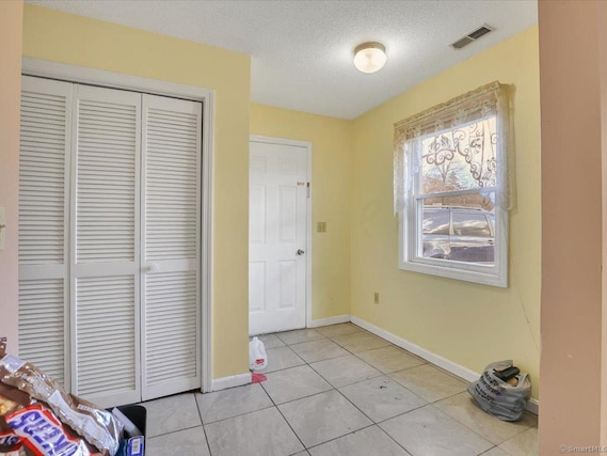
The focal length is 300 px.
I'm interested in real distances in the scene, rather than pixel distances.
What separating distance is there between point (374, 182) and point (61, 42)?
2715 millimetres

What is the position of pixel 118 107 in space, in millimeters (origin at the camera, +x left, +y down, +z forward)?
(1182, -774, 1956)

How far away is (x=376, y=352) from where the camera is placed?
275 centimetres

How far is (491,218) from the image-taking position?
2.12 m

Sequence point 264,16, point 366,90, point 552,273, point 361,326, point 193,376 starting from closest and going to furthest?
1. point 552,273
2. point 264,16
3. point 193,376
4. point 366,90
5. point 361,326

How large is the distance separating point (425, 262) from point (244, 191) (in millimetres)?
1699

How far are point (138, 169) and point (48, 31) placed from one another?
2.91 ft

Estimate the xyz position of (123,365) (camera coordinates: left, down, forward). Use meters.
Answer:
(1.16, 0.89, 1.97)

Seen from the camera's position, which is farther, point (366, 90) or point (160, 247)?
point (366, 90)

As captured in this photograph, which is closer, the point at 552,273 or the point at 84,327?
the point at 552,273

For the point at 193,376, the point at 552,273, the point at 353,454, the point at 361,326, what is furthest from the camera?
the point at 361,326

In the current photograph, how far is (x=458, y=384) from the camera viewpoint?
2.17 m

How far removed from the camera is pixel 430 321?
2560 millimetres

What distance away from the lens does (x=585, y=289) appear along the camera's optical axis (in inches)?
26.7

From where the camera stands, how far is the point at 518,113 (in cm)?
192

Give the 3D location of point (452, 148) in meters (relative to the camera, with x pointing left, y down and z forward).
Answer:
(-1.20, -0.63, 2.35)

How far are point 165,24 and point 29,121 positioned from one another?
99 centimetres

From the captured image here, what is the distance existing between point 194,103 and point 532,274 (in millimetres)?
2544

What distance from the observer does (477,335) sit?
2.16 meters

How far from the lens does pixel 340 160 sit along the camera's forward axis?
362 centimetres

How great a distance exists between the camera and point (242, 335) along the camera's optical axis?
2238 mm

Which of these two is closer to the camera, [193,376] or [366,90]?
[193,376]

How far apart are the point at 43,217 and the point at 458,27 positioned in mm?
2799
